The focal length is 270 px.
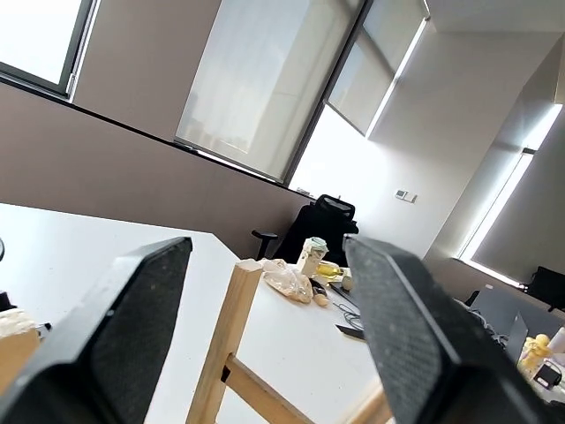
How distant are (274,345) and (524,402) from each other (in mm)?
543

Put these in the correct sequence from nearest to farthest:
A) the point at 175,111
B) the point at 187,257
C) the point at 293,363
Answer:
the point at 187,257 < the point at 293,363 < the point at 175,111

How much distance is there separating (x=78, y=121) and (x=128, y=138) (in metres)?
0.184

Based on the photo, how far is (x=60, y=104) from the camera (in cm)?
99.4

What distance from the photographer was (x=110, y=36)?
3.341 feet

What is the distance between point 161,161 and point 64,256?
2.903 feet

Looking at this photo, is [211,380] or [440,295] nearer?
[440,295]

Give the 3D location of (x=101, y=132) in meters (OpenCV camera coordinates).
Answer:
(-0.718, -0.393, 1.110)

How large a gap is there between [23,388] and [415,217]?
89.75 inches

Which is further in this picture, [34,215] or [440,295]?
[34,215]

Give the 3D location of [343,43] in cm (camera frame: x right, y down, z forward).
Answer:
(48.4, -130.4, 190.7)

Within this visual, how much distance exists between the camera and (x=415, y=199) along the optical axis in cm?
205.7

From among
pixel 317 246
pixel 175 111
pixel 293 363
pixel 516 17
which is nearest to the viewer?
pixel 293 363

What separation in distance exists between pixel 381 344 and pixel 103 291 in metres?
0.074

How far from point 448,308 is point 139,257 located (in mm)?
79

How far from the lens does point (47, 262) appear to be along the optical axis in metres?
0.484

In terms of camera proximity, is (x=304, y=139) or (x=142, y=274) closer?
(x=142, y=274)

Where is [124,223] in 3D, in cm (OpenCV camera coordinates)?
(-42.8, -0.9, 75.7)

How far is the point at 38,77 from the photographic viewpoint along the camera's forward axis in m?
0.980

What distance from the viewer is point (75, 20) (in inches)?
38.83

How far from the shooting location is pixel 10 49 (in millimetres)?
913

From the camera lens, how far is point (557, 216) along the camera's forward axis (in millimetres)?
2121

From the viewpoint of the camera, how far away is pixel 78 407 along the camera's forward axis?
55 millimetres
